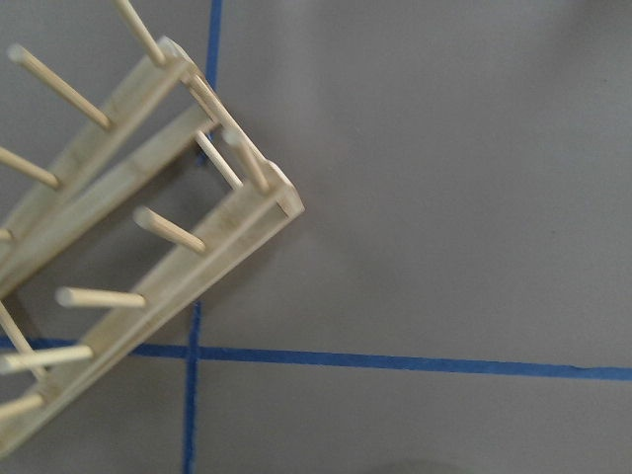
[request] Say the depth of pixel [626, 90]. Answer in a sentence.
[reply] Pixel [626, 90] has a depth from the camera of 37.6cm.
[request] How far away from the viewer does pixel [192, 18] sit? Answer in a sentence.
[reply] As far as I can tell, pixel [192, 18] is 40.8cm from the camera.
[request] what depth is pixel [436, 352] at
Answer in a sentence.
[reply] From the lens, pixel [436, 352] is about 35.5cm away.
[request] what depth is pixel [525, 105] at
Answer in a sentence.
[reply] Seen from the camera, pixel [525, 105] lies at a depth of 37.8cm.
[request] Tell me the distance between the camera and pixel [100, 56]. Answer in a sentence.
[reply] The camera sees pixel [100, 56] at a depth of 40.9cm.
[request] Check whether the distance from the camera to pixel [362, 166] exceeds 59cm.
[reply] No
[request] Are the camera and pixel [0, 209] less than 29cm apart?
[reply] No
